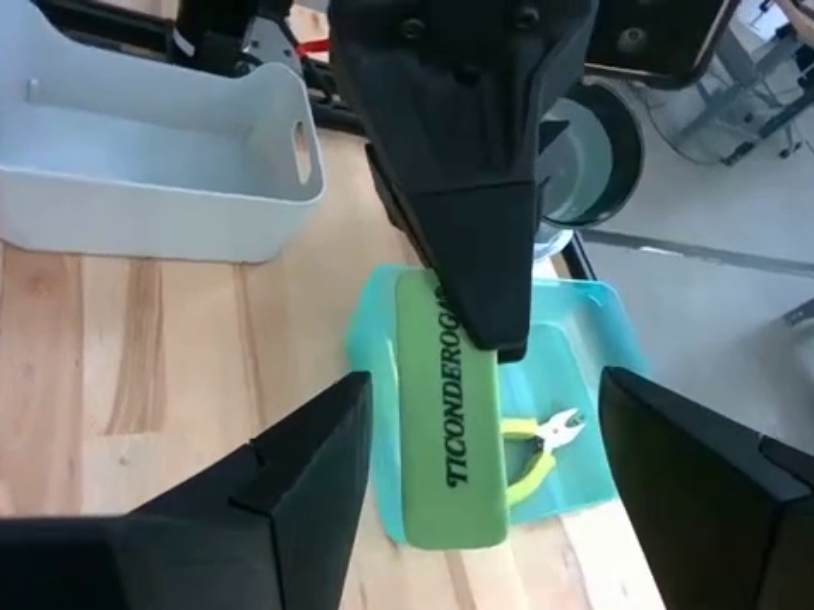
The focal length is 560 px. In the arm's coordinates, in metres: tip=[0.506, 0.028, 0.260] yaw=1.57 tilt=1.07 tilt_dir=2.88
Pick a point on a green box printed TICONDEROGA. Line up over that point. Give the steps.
Green box printed TICONDEROGA: pixel (451, 427)
Where the gripper would land: (480, 415)
Offset right in the picture ≈ -0.004 m
Offset up in the picture ≈ -0.002 m
Picture right, in the arm's axes = (cos(yaw), sin(yaw)) = (cos(1.57), sin(1.57)) = (0.001, 1.000)
Picture up, in the arm's axes = (-sin(yaw), cos(yaw)) = (-1.000, 0.001)
Move = offset right × picture right + offset up × picture up = -0.004 × (0.001, 1.000) + (-0.002) × (-1.000, 0.001) = (0.002, -0.004) m
New position = tip + move = (0.506, 0.028) + (0.002, -0.004) = (0.508, 0.024) m
Distance to move = √(0.002² + (-0.004)²) = 0.004 m
Lined up before the move (within 0.02 m)? 0.004 < 0.02, so yes
